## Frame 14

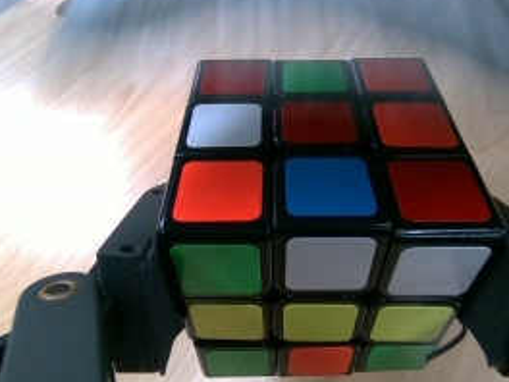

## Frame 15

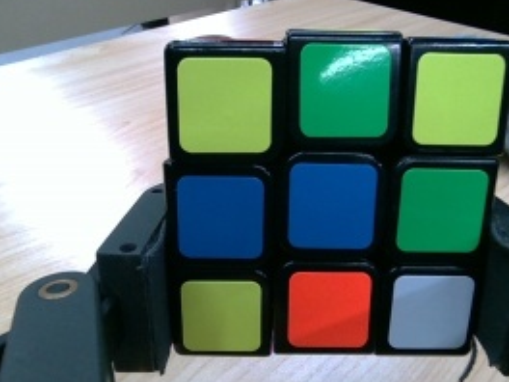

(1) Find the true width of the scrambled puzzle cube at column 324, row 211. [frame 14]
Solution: Approximately 2.5 in
